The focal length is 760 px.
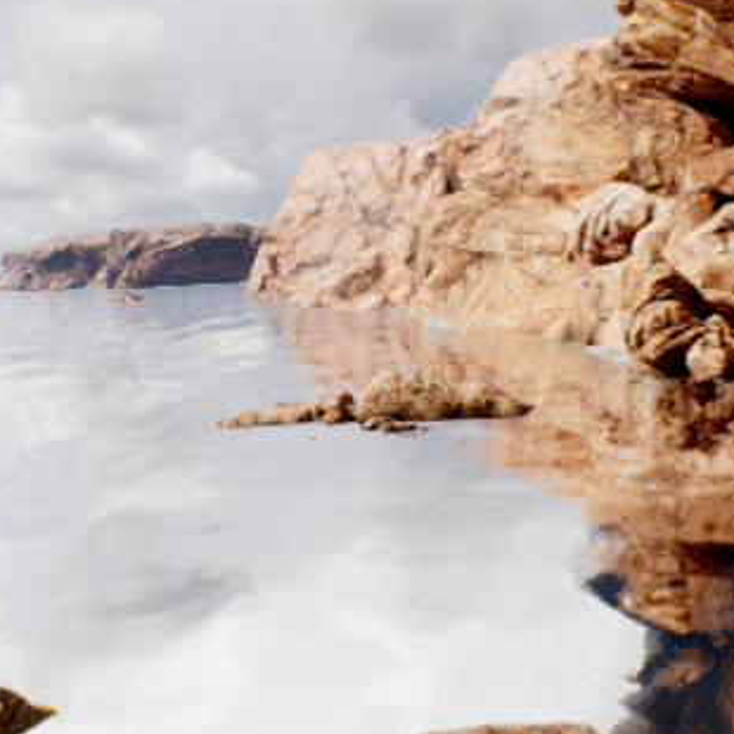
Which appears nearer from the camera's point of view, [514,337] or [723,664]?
[723,664]

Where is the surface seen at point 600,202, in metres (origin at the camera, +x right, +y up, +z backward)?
(21.12, 15.80, -74.24)

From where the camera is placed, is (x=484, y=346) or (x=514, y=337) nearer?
(x=484, y=346)

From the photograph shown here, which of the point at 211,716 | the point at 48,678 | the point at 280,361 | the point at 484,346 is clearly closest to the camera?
the point at 211,716

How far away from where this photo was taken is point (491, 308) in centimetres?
7952

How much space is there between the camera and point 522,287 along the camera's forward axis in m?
80.0

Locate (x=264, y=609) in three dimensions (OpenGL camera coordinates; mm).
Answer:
(-3076, -6754, -22059)

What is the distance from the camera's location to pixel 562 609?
22447mm

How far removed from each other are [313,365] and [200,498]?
31.6m

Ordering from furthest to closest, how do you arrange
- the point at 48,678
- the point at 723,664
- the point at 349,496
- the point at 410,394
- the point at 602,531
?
the point at 410,394 > the point at 349,496 > the point at 602,531 > the point at 723,664 > the point at 48,678

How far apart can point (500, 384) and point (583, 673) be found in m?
33.8

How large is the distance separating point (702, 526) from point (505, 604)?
936 cm

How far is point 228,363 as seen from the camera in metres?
64.5

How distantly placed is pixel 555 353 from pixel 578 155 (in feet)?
95.3

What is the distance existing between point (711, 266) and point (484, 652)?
146ft

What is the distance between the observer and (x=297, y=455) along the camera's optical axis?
37078 millimetres

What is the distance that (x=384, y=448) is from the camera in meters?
38.1

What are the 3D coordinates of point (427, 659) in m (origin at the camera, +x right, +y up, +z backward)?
(1.26, -7.01, -19.88)

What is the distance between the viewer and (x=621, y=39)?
70334mm

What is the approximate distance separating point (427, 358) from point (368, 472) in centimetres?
3019

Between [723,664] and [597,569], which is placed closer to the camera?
[723,664]

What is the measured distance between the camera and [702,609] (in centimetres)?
2267

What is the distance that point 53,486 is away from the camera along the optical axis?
32.6m
